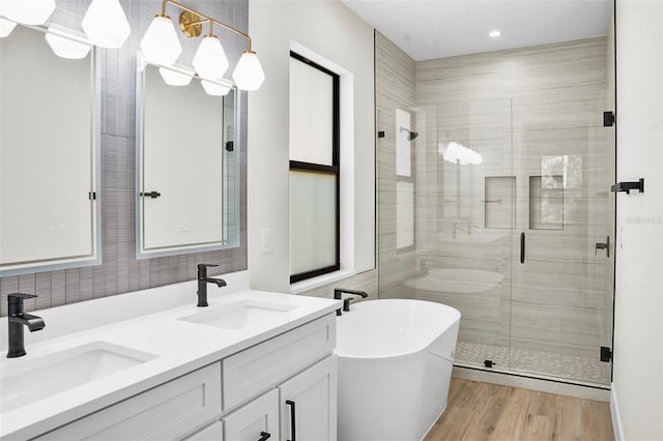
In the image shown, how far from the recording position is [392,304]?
328 centimetres

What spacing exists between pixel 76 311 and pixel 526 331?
116 inches

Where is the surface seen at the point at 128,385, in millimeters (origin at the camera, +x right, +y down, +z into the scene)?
(-429, 350, 1007)

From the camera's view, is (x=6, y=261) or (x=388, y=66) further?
(x=388, y=66)

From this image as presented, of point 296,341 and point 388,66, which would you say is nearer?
point 296,341

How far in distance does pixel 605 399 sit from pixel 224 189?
2.78 meters

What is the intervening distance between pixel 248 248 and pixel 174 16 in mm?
1031

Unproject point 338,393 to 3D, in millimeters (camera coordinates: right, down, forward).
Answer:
(33, 838, 2297)

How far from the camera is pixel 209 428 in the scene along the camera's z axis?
4.04 ft

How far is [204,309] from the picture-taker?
70.3 inches

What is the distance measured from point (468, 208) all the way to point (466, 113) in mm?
696

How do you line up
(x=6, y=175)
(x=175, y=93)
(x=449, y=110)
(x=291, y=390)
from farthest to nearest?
(x=449, y=110)
(x=175, y=93)
(x=291, y=390)
(x=6, y=175)

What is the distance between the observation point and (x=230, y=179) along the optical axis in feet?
6.91

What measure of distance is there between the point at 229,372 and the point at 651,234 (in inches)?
54.3

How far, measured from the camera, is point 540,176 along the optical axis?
329cm

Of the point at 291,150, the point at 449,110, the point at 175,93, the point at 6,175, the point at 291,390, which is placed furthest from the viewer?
the point at 449,110

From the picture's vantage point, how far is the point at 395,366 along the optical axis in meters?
2.27

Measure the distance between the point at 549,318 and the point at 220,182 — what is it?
98.9 inches

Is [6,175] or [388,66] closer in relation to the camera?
[6,175]

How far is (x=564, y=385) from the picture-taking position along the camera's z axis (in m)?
3.22

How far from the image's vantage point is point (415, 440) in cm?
244

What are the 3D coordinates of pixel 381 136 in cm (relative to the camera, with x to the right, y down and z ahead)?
(38, -63, 356)

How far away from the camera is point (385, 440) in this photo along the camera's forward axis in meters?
2.33
